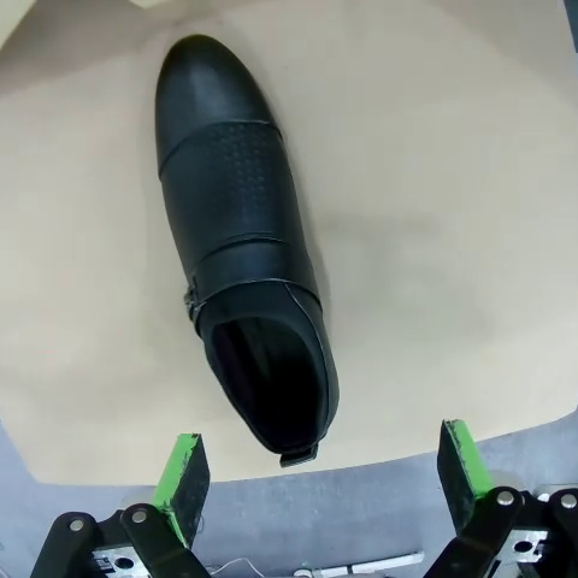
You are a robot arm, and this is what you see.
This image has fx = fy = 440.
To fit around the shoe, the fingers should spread 7cm.
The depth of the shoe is 24cm.
